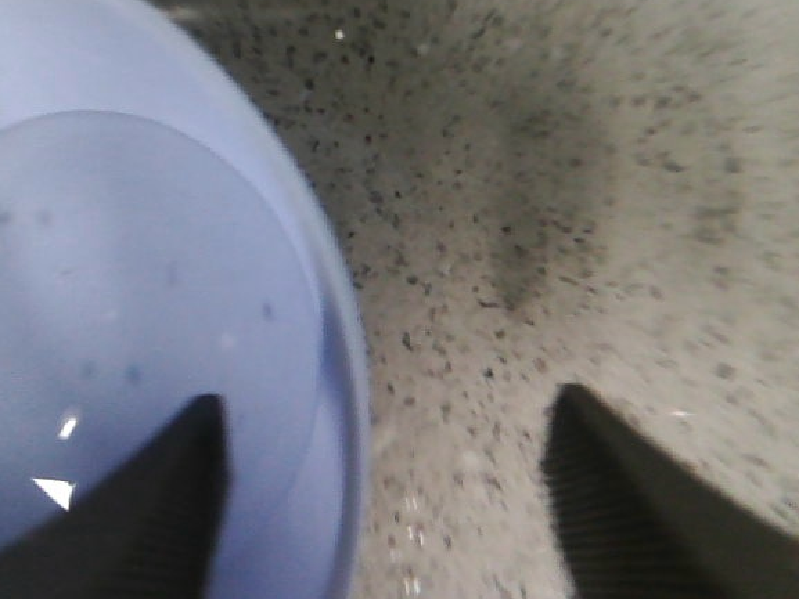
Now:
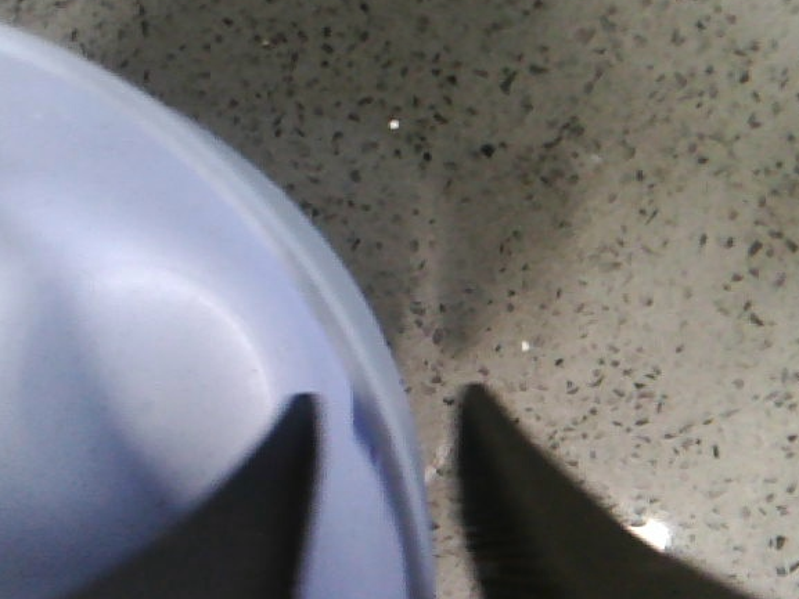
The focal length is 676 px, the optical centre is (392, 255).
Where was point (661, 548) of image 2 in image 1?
on the gripper
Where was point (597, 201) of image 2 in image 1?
[523, 78]
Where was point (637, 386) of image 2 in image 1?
[577, 240]
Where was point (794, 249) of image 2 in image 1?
[698, 98]
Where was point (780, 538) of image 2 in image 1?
[723, 364]
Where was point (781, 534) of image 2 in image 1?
[723, 360]
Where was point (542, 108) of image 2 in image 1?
[466, 2]
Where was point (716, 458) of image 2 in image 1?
[655, 297]
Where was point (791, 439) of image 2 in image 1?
[719, 270]
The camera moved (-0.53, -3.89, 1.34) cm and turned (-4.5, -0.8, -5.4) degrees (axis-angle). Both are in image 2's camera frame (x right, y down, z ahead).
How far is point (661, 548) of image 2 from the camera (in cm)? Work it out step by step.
Match in image 1: it moves with the camera, so can't triangulate
Depth ≈ 6.9 cm
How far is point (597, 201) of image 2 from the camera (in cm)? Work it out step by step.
Match in image 1: (523, 78)
Lens distortion: small
Corrected for the turn = (523, 78) rotated by (4.5, 0.8, 5.4) degrees = (555, 33)
Parallax in y = 33 − 201 = -168 px
Pixels from centre = 33 − 255 = -222 px
Depth = (focal length × move down − pixels from centre × move ahead) ÷ parallax = (676 × (-3.89) − (-222) × 1.34) ÷ (-168) = (-2629.64 − (-297.48)) ÷ (-168) = -2332.16 ÷ (-168) = 13.9 cm
